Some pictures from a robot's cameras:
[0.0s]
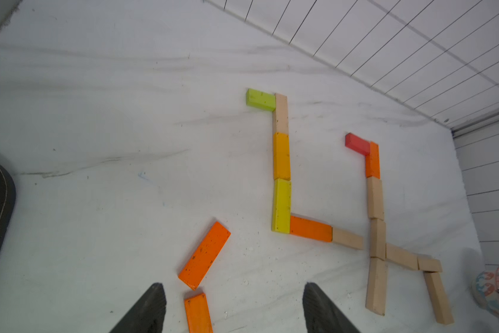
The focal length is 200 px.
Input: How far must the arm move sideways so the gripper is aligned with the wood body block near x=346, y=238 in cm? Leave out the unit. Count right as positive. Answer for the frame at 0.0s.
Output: 22.1
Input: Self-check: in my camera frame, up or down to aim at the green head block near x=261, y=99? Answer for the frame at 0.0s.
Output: up
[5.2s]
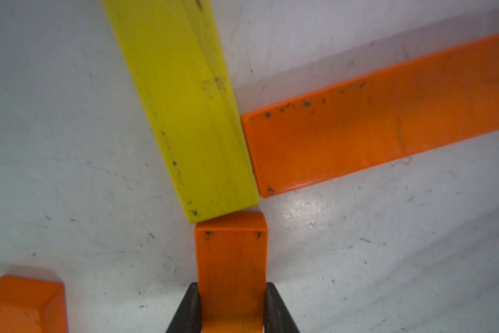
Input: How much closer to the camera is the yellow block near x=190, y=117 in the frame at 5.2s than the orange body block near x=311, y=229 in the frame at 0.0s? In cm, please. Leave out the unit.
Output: 29.5
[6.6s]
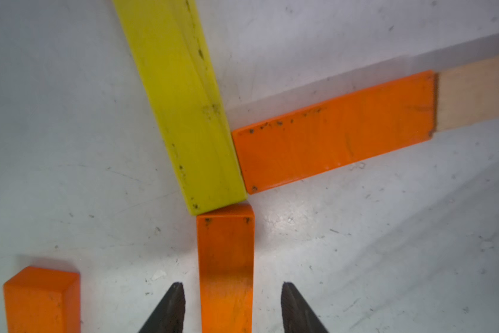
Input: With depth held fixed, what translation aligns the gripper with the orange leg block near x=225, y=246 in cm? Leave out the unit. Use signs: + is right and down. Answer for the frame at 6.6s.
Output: [-0.2, -1.6]
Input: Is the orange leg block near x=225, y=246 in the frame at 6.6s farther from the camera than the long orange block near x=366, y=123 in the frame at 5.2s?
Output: Yes.
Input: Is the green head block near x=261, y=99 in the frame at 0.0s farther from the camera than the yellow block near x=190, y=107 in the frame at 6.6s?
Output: Yes.
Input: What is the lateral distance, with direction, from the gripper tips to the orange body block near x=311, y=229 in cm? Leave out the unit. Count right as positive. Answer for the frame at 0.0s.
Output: 14.6
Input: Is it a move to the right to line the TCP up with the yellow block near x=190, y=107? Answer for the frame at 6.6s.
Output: No.
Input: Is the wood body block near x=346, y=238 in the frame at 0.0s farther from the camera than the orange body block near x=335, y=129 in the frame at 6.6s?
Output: Yes.
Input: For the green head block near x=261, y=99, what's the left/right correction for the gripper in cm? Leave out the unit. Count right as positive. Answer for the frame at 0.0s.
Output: 6.4
